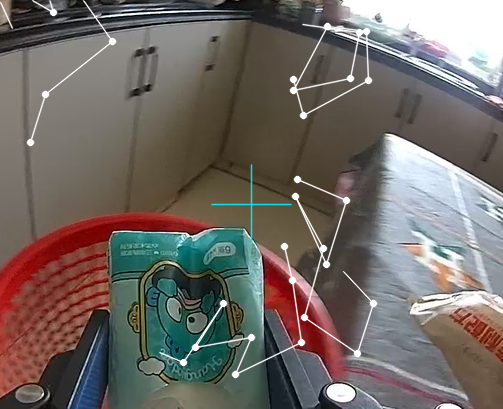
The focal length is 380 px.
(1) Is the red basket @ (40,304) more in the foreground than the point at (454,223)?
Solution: yep
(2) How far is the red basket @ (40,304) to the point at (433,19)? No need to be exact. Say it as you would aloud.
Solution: two hundred thirteen centimetres
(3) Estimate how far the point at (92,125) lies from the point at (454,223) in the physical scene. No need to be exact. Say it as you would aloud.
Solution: seventy-six centimetres
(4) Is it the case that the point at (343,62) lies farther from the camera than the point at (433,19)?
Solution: nope
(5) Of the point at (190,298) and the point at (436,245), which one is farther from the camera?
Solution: the point at (436,245)
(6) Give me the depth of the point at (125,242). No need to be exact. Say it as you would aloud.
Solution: twelve centimetres
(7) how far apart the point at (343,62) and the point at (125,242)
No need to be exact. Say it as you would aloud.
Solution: one hundred fifty-one centimetres
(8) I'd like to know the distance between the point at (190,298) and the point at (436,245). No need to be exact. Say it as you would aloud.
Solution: thirty-three centimetres
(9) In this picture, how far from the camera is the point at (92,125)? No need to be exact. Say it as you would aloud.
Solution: eighty-two centimetres
